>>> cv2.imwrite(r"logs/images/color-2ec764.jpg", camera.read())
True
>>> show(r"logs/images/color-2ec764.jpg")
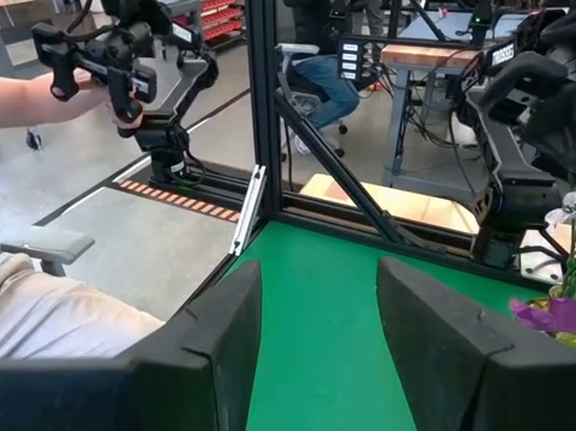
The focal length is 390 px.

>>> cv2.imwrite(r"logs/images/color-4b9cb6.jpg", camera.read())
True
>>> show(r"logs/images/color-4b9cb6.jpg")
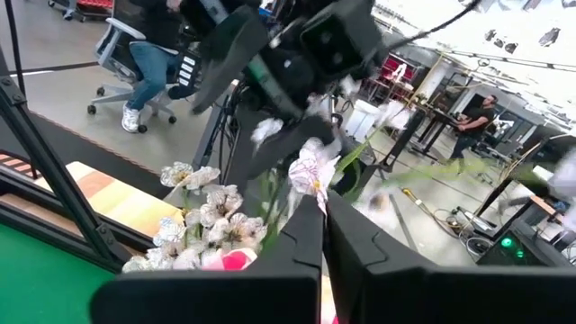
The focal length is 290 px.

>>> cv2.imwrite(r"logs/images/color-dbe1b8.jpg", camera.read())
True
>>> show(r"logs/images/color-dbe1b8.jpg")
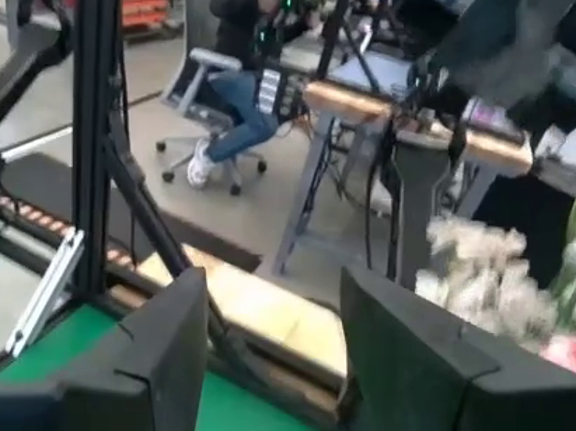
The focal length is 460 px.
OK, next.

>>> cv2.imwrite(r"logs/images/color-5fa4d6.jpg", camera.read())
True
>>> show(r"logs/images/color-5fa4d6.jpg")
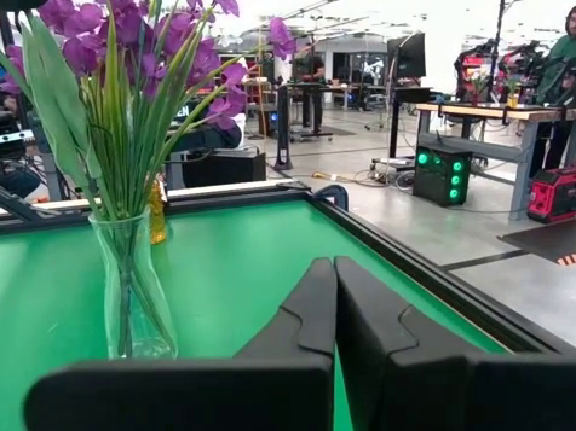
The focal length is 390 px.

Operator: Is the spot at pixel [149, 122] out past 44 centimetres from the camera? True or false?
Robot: false
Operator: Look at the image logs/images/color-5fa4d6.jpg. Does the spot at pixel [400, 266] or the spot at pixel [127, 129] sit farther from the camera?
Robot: the spot at pixel [400, 266]
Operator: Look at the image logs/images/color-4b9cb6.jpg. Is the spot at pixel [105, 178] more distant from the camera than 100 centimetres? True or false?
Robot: false
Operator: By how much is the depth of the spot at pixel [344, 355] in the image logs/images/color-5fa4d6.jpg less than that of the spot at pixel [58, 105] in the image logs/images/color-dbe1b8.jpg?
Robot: 295.3 centimetres
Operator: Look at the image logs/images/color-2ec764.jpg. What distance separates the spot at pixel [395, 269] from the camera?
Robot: 9.4 centimetres
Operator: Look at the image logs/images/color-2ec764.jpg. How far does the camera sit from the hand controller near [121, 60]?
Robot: 54.9 centimetres
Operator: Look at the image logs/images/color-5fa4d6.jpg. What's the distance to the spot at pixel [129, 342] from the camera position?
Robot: 33.3 centimetres
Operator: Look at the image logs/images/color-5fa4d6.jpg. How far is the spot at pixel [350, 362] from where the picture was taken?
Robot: 8.4 centimetres
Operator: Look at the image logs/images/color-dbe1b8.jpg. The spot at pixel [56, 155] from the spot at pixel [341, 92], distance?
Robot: 175.4 centimetres
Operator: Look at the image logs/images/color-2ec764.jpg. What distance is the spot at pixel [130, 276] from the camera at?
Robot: 175.8 centimetres
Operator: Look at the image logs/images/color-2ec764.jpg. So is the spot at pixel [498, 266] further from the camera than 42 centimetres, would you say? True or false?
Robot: true
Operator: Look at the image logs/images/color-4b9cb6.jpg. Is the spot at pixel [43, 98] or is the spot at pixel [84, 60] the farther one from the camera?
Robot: the spot at pixel [84, 60]
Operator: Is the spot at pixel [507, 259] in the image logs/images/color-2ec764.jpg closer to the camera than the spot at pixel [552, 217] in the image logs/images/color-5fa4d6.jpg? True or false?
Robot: true
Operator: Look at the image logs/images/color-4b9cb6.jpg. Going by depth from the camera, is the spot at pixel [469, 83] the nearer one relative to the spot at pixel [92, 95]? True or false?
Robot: false
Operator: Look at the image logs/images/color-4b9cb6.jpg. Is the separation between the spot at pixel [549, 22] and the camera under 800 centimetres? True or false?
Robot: true
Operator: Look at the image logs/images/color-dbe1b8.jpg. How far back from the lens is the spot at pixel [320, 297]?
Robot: 197.8 centimetres
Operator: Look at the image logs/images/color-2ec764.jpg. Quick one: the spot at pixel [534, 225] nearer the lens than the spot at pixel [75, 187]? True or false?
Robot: true
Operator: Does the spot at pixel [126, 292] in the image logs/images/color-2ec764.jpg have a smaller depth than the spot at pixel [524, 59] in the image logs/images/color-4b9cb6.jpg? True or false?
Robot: true
